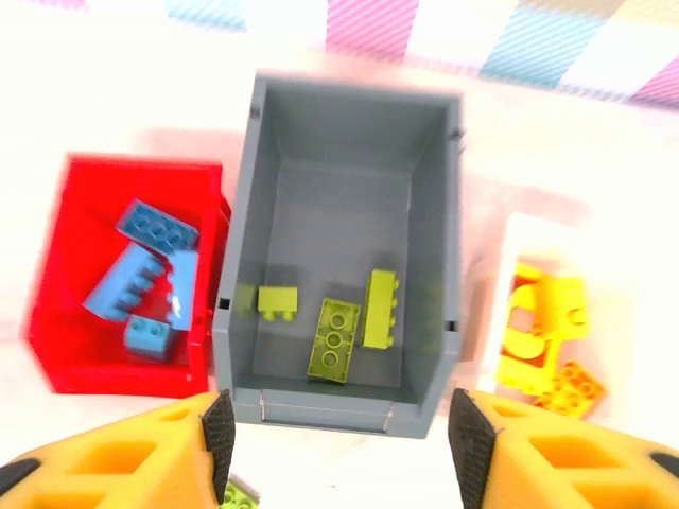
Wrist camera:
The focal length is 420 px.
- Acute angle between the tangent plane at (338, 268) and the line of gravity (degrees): 90
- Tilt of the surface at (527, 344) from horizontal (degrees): 6
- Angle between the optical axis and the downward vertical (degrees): 16
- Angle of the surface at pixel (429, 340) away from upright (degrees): 1
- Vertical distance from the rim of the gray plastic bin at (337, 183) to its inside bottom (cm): 11.3
